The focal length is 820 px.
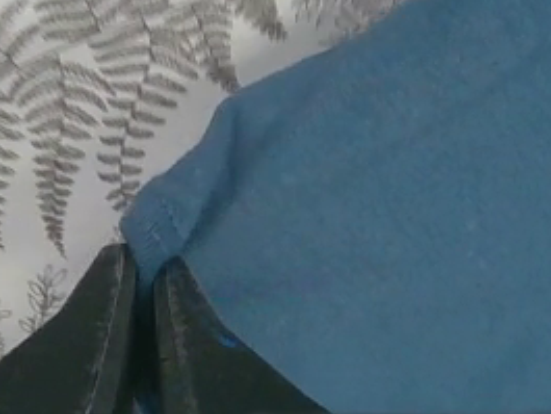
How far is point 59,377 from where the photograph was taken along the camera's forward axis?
86 millimetres

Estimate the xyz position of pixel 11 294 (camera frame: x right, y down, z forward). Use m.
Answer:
(-0.076, 0.025, 0.230)

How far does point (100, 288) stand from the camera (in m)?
0.120

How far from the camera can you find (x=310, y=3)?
0.214 meters

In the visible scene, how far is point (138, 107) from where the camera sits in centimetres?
21.7

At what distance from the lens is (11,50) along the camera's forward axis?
8.26 inches

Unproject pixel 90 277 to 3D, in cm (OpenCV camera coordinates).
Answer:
(-2.9, 1.1, 12.5)

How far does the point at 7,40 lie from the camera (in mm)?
209

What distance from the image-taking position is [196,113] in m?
0.219

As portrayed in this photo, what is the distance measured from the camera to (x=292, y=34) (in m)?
0.216

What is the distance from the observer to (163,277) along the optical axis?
0.131 meters
